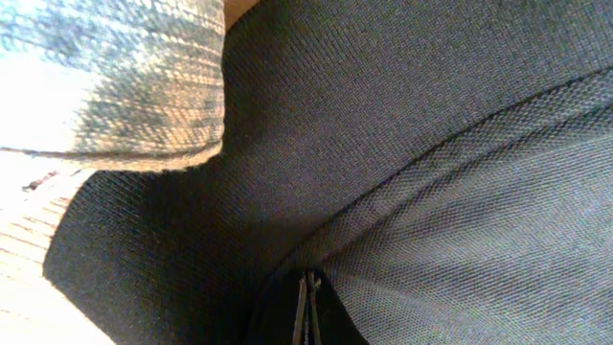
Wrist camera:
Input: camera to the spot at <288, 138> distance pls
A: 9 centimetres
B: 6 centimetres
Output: A: 9 centimetres
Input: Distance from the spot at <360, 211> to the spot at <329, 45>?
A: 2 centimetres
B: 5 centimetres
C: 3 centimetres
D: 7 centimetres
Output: B: 5 centimetres
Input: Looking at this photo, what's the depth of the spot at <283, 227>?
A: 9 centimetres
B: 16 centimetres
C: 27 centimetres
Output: A: 9 centimetres
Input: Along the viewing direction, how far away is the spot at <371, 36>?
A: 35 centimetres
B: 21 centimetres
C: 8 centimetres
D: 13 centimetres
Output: C: 8 centimetres
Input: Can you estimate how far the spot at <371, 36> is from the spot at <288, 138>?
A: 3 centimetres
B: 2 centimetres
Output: A: 3 centimetres
